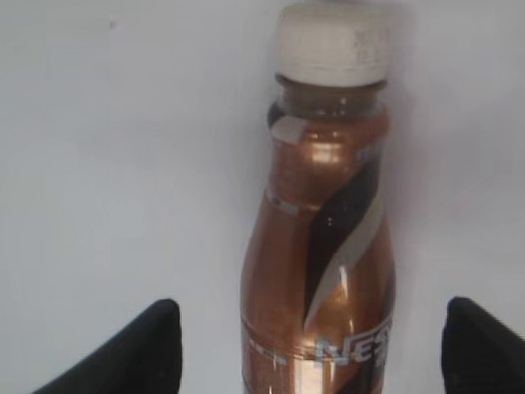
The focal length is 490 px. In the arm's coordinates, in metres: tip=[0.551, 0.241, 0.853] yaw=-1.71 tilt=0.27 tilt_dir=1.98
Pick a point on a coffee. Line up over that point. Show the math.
Coffee: at (321, 271)
Spot straight below the gripper: (337, 254)
Gap right in the picture ≈ -0.004 m
Gap up in the picture ≈ -0.006 m
Picture right, in the arm's axes = (cos(yaw), sin(yaw)) = (cos(-1.71), sin(-1.71)) = (-0.139, -0.990)
Picture up, in the arm's axes = (-sin(yaw), cos(yaw)) = (0.990, -0.139)
Move = gap right × picture right + gap up × picture up = -0.004 × (-0.139, -0.990) + (-0.006) × (0.990, -0.139) = (-0.005, 0.005) m
Target = tip + move = (0.551, 0.241) + (-0.005, 0.005) = (0.546, 0.246) m
Distance to move = √((-0.005)² + 0.005²) = 0.007 m
Lined up before the move (within 0.02 m)? 0.007 < 0.02, so yes
